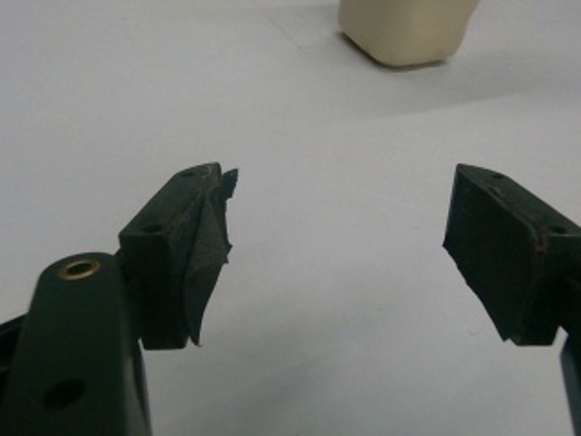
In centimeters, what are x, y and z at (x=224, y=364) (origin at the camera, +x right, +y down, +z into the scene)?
(-2.2, 4.9, 13.4)

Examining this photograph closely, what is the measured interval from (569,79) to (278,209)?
11.85 inches

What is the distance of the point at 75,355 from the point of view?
5.8 centimetres

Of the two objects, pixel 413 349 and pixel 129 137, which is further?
pixel 129 137

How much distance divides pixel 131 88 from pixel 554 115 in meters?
0.290

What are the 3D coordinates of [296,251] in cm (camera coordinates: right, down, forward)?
(0.3, 1.4, 17.0)

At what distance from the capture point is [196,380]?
130 millimetres

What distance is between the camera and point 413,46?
0.274 metres

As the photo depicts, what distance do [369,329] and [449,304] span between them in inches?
1.48

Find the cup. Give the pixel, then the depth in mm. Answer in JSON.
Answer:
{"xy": [405, 29], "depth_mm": 263}

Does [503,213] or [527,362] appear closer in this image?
[503,213]

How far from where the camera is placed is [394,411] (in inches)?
5.04

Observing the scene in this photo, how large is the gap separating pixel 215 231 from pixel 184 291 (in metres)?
0.020

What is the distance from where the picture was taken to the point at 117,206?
0.177 meters

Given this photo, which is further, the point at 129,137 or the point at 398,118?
the point at 398,118

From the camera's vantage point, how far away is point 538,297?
0.247 feet

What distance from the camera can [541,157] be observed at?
237 millimetres

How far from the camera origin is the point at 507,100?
28.1 cm
